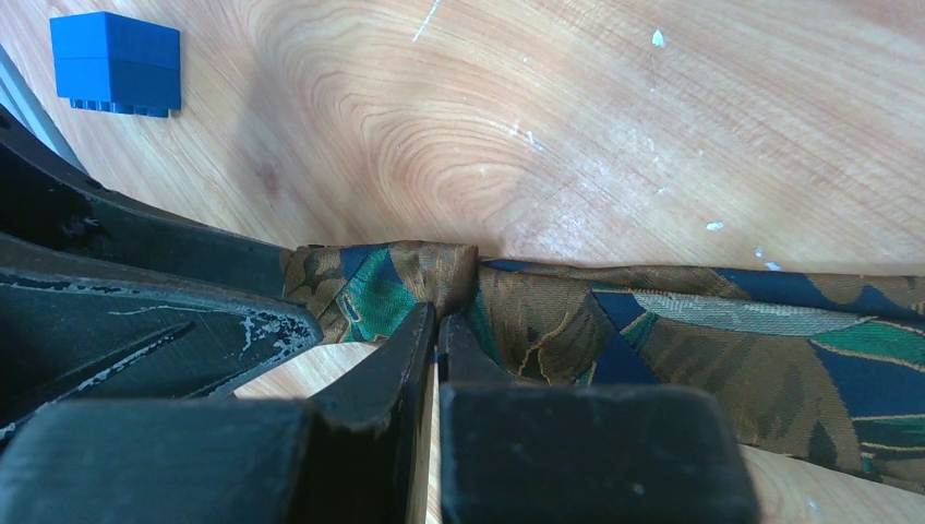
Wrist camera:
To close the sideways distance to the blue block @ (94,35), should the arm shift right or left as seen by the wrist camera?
left
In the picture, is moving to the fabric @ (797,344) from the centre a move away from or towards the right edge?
towards
